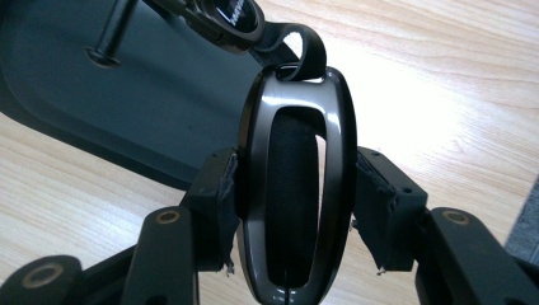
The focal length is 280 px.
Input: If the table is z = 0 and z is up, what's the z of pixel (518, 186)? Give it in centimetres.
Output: Relative to the table, the height of pixel (518, 186) is 0.0 cm.
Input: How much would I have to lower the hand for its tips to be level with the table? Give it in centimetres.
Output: The fingertips are 14.5 cm off the table.
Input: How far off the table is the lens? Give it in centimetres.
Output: The camera is 25.7 cm above the table.
